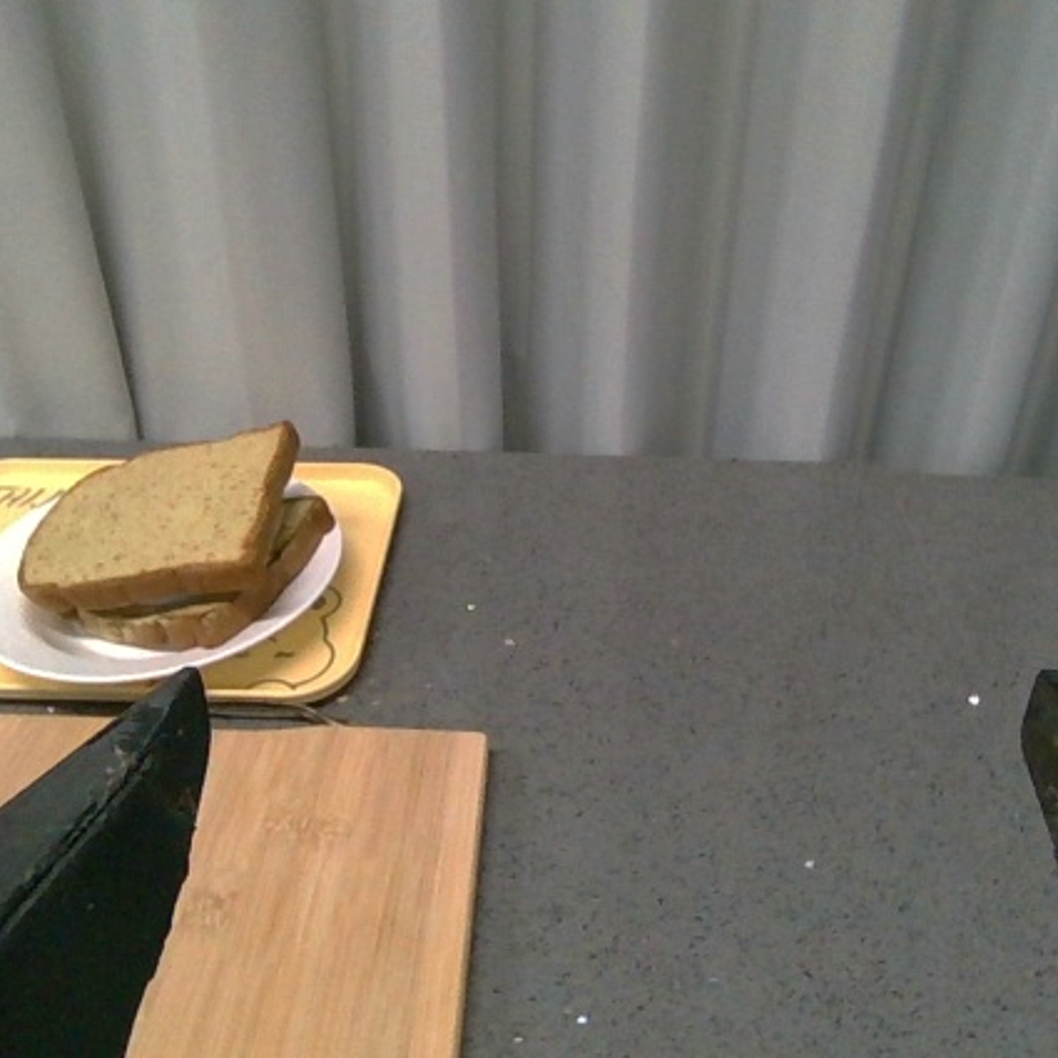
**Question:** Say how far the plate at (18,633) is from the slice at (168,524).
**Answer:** 9.9 centimetres

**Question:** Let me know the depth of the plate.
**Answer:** 51.4 centimetres

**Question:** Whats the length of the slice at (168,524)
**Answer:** 14.3 centimetres

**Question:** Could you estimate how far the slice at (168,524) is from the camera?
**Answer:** 51.0 centimetres

